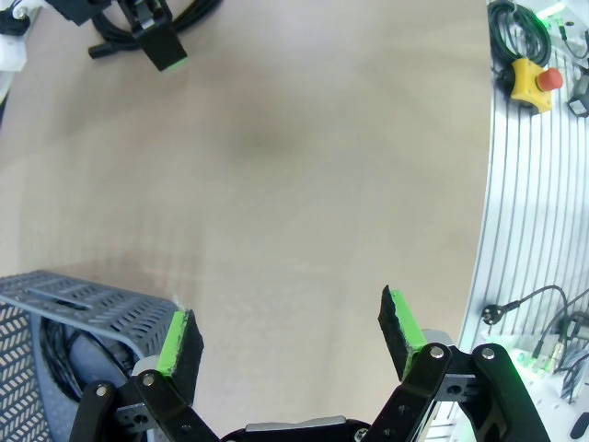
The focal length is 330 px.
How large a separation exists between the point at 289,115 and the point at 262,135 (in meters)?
0.033

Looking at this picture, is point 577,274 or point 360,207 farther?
point 577,274

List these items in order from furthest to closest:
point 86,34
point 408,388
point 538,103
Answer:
point 538,103 > point 86,34 > point 408,388

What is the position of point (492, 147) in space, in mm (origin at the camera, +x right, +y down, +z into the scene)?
(331, -130, 481)

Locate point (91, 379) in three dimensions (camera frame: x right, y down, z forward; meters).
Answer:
(-0.239, 0.181, 0.312)

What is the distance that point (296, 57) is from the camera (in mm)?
312

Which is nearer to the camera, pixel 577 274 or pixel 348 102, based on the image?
pixel 348 102

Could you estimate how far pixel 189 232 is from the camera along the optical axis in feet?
1.035

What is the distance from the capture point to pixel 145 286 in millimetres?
316

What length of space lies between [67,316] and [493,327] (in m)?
0.599

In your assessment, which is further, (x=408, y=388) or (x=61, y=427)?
(x=61, y=427)

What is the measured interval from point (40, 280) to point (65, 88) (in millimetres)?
215

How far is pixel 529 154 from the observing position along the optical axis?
0.485 meters

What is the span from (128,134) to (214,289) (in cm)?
18.2

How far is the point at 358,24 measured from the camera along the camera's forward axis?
314 mm

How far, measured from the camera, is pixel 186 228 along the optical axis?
315 mm

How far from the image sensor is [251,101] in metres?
0.312

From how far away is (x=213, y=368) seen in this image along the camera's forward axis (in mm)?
325

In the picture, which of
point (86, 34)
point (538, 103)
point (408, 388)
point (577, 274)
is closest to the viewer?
point (408, 388)

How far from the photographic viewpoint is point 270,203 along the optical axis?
31.9 cm

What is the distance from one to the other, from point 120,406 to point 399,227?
0.299 meters

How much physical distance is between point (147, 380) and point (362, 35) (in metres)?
0.359

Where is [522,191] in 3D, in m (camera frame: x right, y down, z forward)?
(0.397, -0.059, 0.488)
